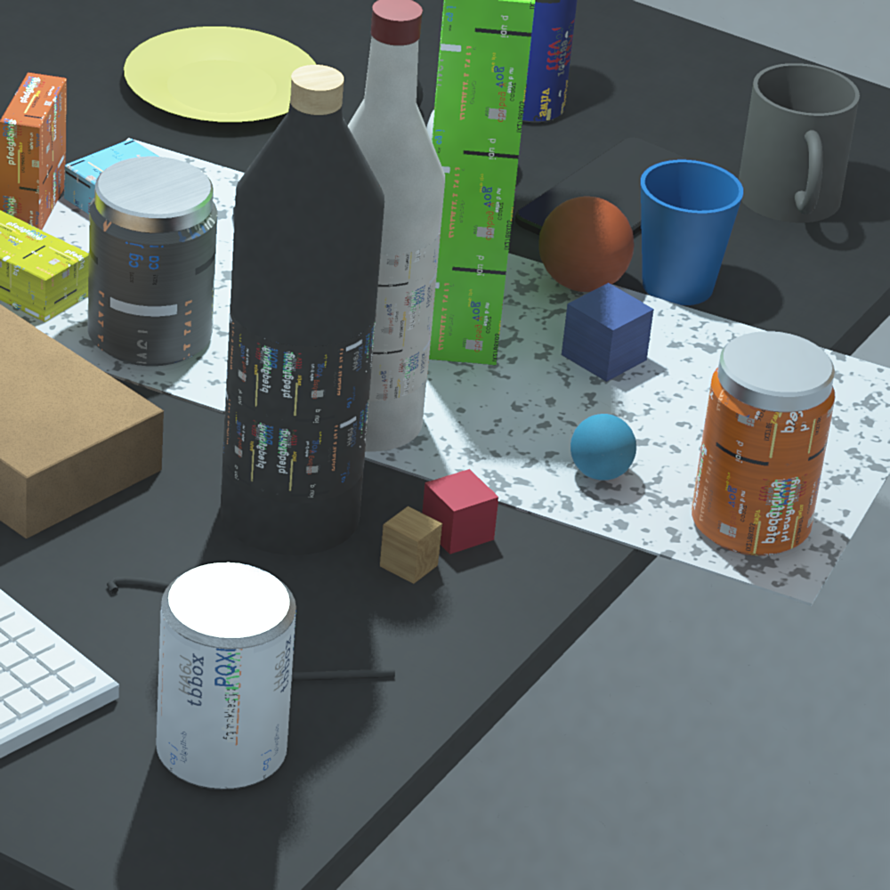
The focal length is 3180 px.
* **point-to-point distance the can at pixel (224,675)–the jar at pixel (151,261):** 0.42 metres
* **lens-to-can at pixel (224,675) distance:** 1.73 metres
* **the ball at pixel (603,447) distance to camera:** 2.02 metres
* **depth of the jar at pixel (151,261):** 2.06 metres
